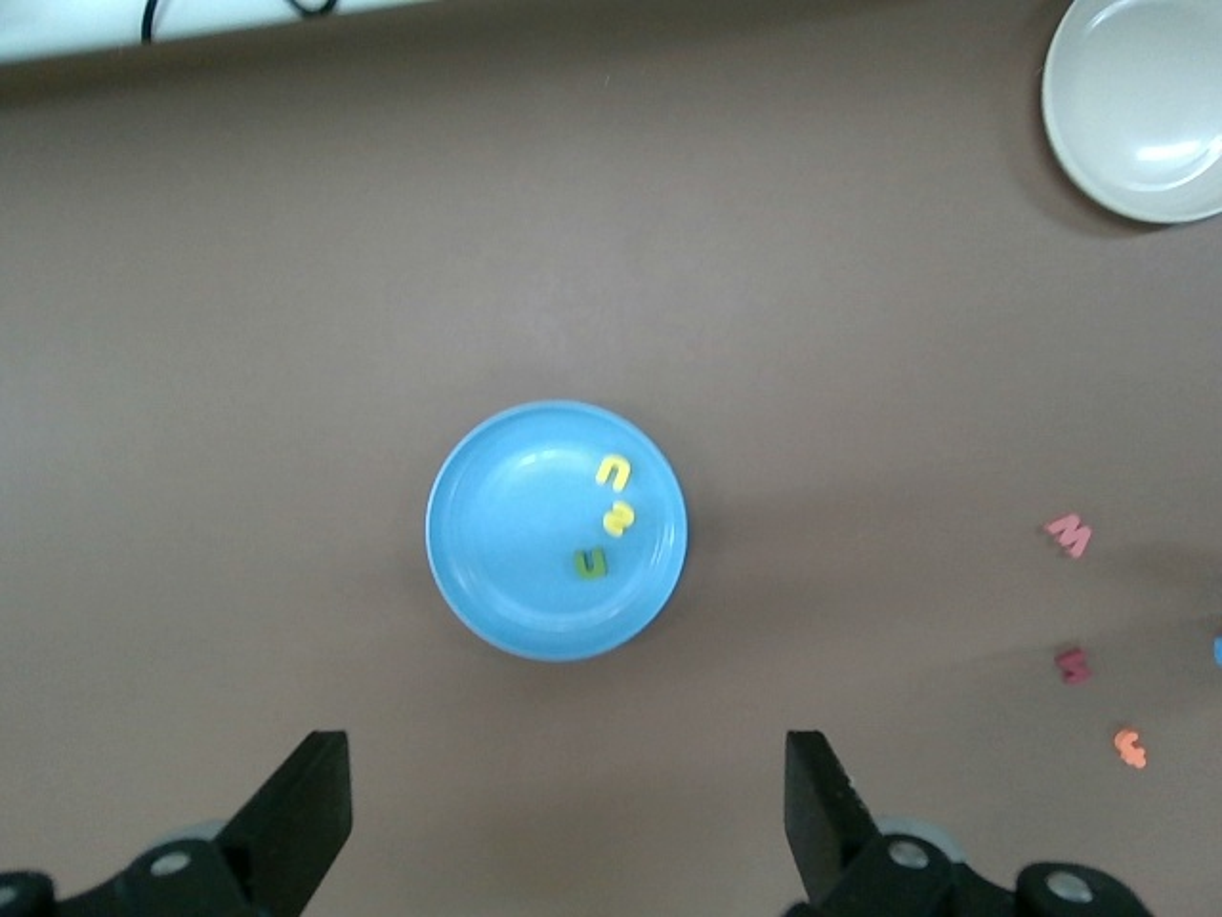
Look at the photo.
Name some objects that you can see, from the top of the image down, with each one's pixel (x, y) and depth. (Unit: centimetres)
white bowl: [1133, 88], 56.0 cm
blue plate: [556, 530], 57.9 cm
pink letter m: [1068, 530], 58.8 cm

